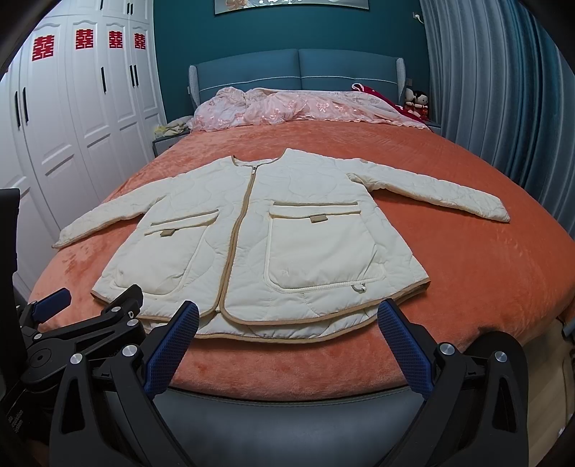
How far from the camera would you say pixel (314, 189) is? I need it in cm. Tell me briefly. Answer: 45.3 centimetres from the camera.
Tell me the distance from the viewpoint to pixel (465, 289). I need it in cm. Answer in a sentence. Answer: It's 24.0 centimetres away.
Please compute the straight-line distance between pixel (242, 315) and pixel (264, 363). I need it in cm. Tell me briefly. Answer: Around 5.8 centimetres, point to point.
distance pixel (378, 69) and pixel (465, 289)
I need it in cm. Tell me briefly. Answer: About 206.1 centimetres apart.
When you look at this picture and think about how far things are from the camera, which would you say is nearer, pixel (378, 69) or pixel (160, 408)? Answer in a sentence. Answer: I'd say pixel (160, 408).
